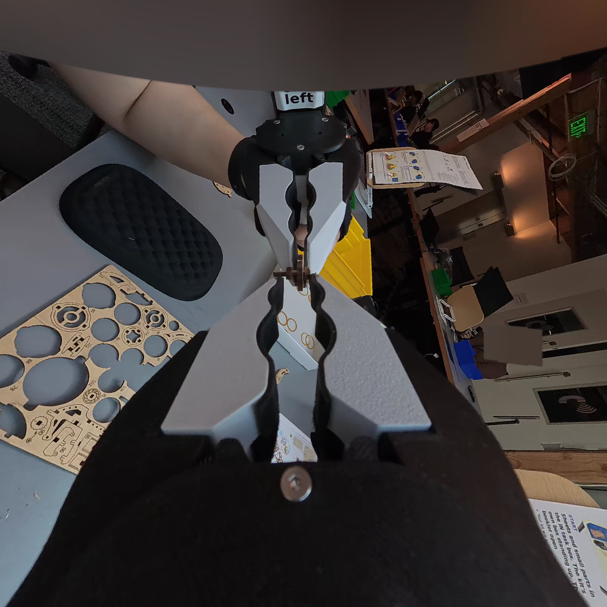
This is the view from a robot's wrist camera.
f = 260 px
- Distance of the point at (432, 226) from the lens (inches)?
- It's roughly 93.5 inches from the lens.
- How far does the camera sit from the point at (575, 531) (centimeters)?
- Roughly 34.4 centimeters.
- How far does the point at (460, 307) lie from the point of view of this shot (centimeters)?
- Estimated at 210.3 centimeters.
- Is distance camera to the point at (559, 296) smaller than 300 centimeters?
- No.
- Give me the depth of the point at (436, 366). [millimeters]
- It's roughly 1797 millimeters from the lens.
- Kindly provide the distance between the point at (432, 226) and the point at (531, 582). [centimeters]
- It's about 269.7 centimeters.
